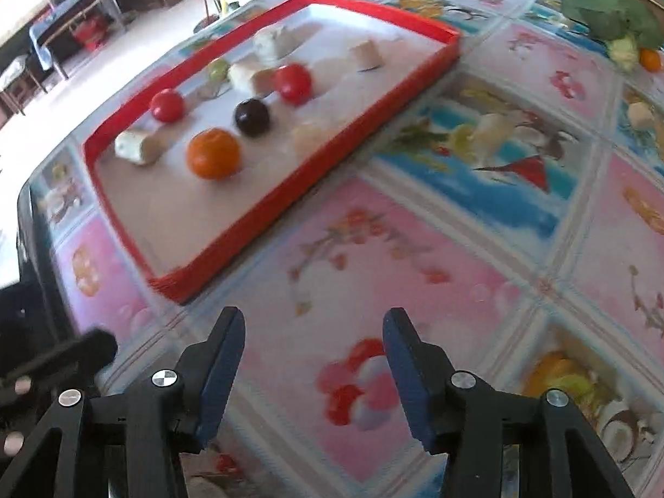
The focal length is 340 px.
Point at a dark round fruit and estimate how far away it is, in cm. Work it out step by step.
Position in the image: (253, 114)
Endpoints: (235, 123), (269, 112)
Span in the image = sqrt((269 - 235)^2 + (123 - 112)^2) = 36 px
Real span ≈ 2.5 cm
Depth = focal length * real span / span in the image = 340 * 2.5 / 36 = 23.6 cm
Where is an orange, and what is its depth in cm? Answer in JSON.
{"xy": [214, 155], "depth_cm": 19.8}
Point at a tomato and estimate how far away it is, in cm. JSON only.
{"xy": [292, 81], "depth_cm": 22.8}
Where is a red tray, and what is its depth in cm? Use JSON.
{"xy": [186, 281], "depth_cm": 16.3}
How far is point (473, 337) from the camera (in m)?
0.141
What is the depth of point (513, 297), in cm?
14.5
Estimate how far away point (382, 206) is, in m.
0.188
